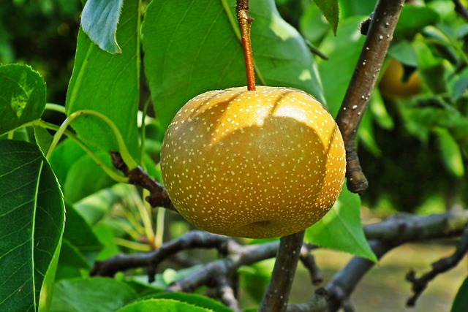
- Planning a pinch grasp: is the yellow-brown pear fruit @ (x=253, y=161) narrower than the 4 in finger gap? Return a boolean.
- true
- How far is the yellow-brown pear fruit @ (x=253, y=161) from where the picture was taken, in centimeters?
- about 39.9 cm
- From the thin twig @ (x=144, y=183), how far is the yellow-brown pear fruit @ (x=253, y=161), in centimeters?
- about 12.0 cm
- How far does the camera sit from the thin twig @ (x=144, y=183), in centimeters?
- about 50.4 cm
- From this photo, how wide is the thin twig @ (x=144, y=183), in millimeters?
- about 7 mm
